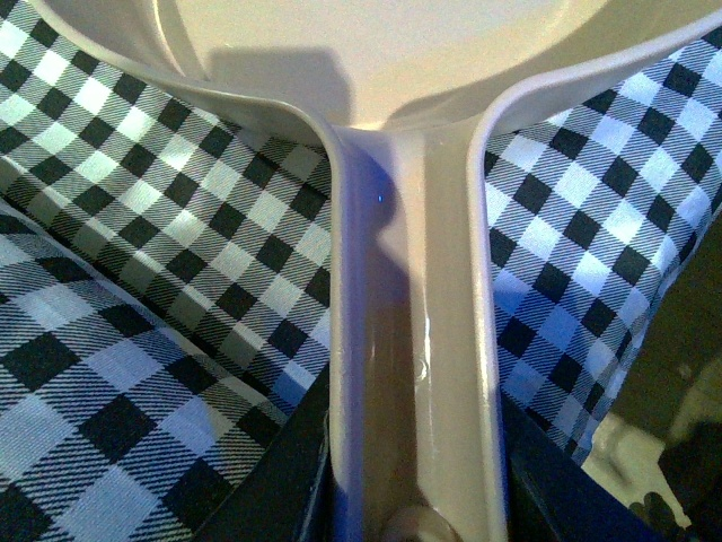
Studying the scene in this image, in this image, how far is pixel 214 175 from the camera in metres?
0.158

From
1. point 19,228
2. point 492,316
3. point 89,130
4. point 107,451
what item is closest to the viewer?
point 492,316

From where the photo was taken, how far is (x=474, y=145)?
0.275 feet

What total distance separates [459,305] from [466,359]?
0.033 feet

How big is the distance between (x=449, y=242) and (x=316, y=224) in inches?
2.73

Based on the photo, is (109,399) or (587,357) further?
(587,357)

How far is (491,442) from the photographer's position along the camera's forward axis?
7.2 centimetres

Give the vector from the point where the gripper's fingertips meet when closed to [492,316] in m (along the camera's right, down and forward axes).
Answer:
(0.014, -0.014, -0.023)

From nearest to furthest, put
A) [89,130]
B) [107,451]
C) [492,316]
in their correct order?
[492,316] < [107,451] < [89,130]

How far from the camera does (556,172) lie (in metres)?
0.148

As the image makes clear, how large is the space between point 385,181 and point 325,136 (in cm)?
2.2

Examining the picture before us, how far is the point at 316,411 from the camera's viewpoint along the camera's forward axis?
7.9 cm

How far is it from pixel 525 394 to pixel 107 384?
116 millimetres

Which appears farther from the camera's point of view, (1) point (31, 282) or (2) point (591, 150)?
(2) point (591, 150)

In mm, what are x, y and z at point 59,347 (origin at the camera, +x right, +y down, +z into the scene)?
(-75, 17, 111)

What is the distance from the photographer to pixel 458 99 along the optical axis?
151 mm

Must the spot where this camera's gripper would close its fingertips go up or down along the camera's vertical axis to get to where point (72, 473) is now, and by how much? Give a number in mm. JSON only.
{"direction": "down", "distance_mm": 22}

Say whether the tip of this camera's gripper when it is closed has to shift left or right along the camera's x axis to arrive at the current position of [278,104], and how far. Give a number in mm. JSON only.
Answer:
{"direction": "left", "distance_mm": 26}

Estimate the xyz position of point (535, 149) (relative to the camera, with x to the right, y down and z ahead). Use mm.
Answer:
(59, -43, 150)

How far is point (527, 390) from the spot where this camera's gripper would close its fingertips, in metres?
0.057

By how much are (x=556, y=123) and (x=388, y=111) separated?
0.057m

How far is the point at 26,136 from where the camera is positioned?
0.548ft

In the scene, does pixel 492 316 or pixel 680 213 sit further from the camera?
pixel 680 213

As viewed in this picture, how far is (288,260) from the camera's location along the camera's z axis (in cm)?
14.9

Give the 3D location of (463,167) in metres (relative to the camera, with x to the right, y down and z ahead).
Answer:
(0.020, -0.021, 0.087)

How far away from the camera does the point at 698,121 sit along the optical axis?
149 mm

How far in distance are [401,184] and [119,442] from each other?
0.089 metres
